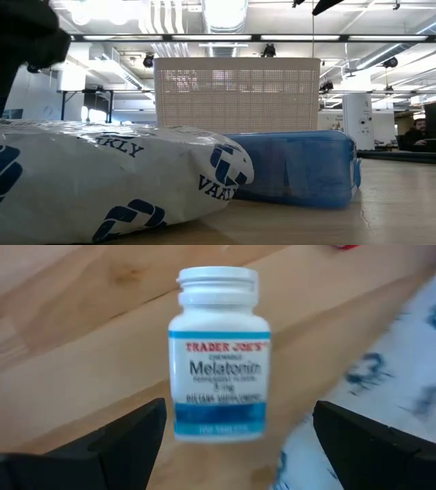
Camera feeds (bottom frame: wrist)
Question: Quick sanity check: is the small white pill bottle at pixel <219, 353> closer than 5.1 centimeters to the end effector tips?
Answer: Yes

